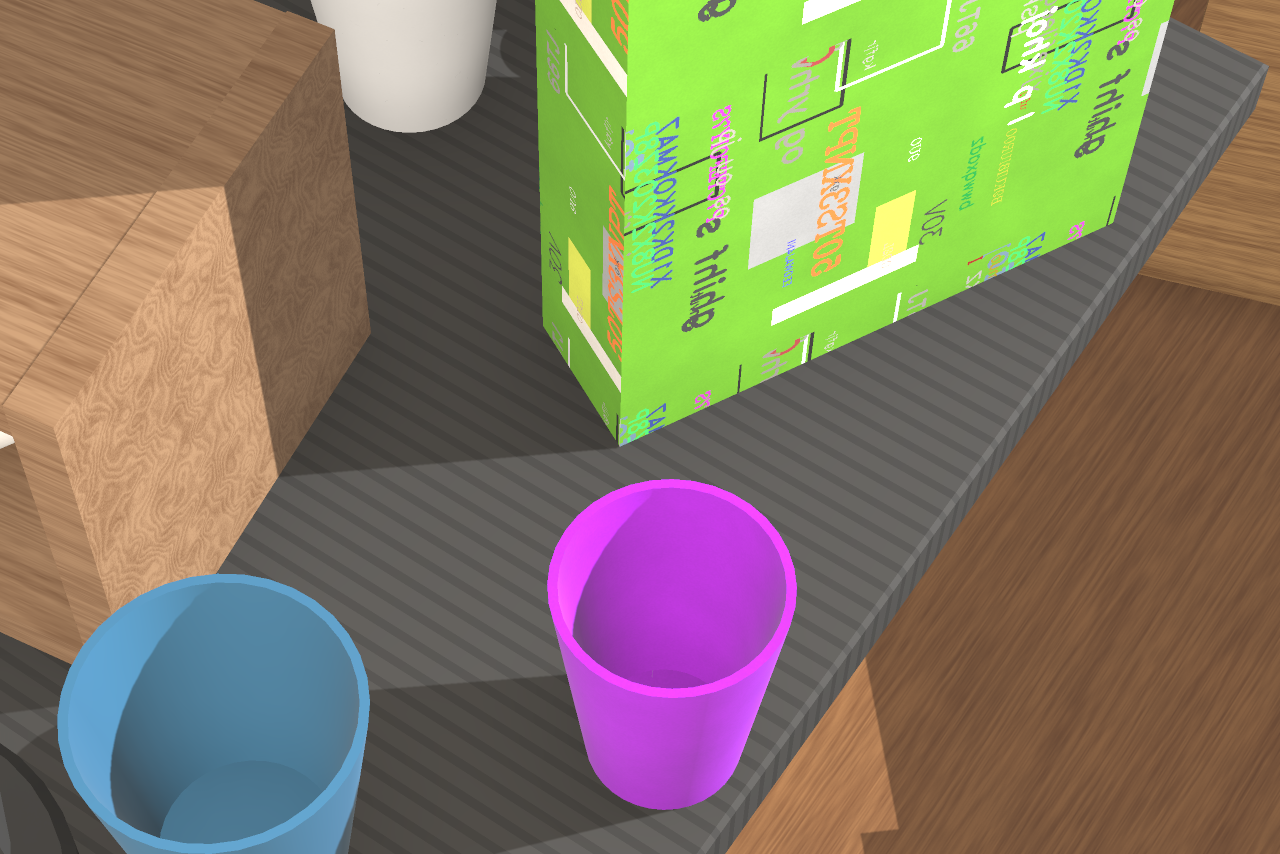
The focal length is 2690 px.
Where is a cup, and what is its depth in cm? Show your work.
Position in the image: (670, 625)
Edge pixels: (566, 669), (793, 611)
Size in the image = sqrt((793 - 566)^2 + (669 - 611)^2) = 234 px
Real size: about 6.9 cm
Distance from the camera = focal length * real size / size in the image = 2690 * 6.9 / 234 = 79.3 cm
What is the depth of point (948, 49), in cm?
84.6
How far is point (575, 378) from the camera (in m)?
0.96
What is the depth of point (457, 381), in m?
0.96
